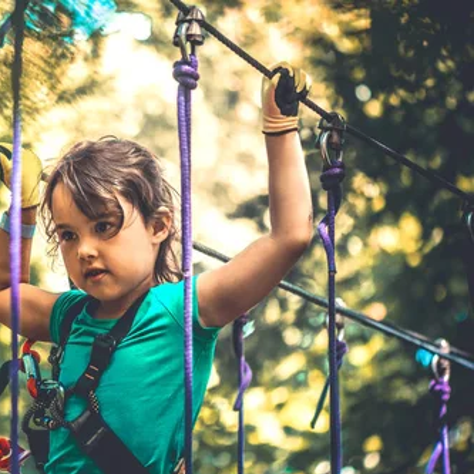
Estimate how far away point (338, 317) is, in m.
3.69
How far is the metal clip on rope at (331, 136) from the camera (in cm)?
316.9
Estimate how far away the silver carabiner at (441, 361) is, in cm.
403.2
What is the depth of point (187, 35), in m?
2.88
